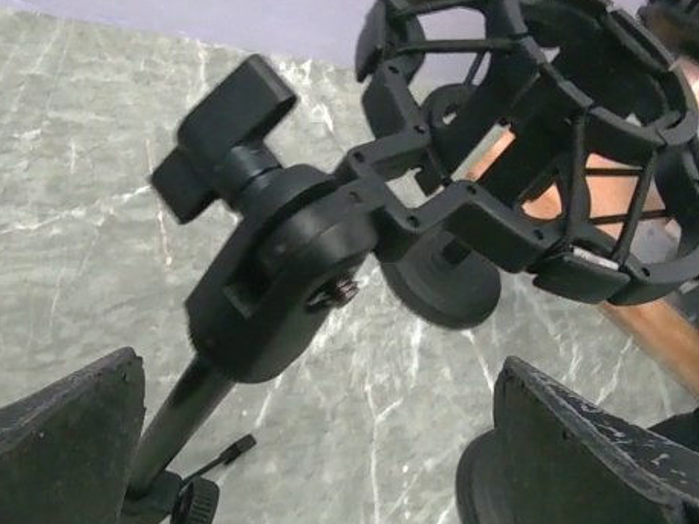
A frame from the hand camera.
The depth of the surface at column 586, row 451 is 3.6 inches.
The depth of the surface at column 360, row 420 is 16.7 inches.
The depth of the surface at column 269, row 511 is 14.3 inches.
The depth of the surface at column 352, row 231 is 3.7 inches.
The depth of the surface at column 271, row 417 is 15.6 inches.
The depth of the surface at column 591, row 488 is 3.5 inches.
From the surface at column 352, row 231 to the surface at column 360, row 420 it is 13.7 inches.
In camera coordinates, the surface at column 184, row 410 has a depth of 5.6 inches.
